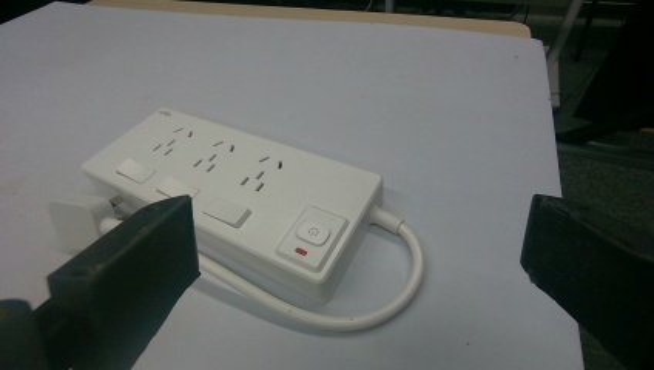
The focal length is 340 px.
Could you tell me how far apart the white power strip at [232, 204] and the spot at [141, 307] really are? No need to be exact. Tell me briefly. Approximately 147 mm.
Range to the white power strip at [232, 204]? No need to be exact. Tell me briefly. Looks like 213 mm.
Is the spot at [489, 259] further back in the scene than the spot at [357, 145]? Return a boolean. false
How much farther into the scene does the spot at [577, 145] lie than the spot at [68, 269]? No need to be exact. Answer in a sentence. I'd say 1017 mm.
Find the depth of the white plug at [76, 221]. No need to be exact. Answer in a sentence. I'd estimate 212 mm.
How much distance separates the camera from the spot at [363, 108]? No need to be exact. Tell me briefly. About 317 mm from the camera.
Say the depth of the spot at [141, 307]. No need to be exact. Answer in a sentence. The camera is 68 mm from the spot at [141, 307].
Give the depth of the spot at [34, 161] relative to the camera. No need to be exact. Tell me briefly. 301 mm or so.
